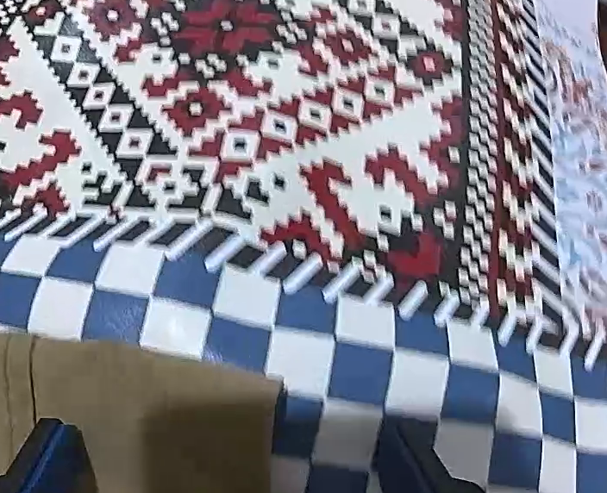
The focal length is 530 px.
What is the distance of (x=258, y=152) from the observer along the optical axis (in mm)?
179

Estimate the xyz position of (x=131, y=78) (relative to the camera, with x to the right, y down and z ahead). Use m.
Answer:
(-0.065, -0.068, 0.195)

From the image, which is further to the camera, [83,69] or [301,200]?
[83,69]

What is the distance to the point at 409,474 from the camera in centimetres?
9.6

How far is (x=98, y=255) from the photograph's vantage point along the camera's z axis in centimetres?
15.2

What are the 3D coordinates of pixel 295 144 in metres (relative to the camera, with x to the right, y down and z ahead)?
(-0.002, -0.035, 0.183)

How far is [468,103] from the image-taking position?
8.11 inches

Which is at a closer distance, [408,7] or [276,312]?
[276,312]

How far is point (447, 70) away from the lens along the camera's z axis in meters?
0.213

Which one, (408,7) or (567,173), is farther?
(408,7)

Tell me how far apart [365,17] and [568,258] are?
131 millimetres

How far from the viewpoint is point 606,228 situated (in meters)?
0.186

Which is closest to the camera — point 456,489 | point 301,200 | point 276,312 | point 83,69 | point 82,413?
point 456,489

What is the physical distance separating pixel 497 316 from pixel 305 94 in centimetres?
10.5

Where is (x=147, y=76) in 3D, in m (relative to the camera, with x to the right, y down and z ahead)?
(-0.059, -0.068, 0.196)

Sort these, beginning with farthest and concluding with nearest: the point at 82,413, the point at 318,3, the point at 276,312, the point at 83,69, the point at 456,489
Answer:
the point at 318,3 → the point at 83,69 → the point at 276,312 → the point at 82,413 → the point at 456,489

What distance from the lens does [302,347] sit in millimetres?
145

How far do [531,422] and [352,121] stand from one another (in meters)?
0.119

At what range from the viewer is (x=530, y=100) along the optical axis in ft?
0.709

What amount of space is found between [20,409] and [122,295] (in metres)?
0.046

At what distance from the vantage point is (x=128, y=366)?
11.9 centimetres

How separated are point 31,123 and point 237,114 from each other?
78 mm

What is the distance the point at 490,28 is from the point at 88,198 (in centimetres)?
19.6
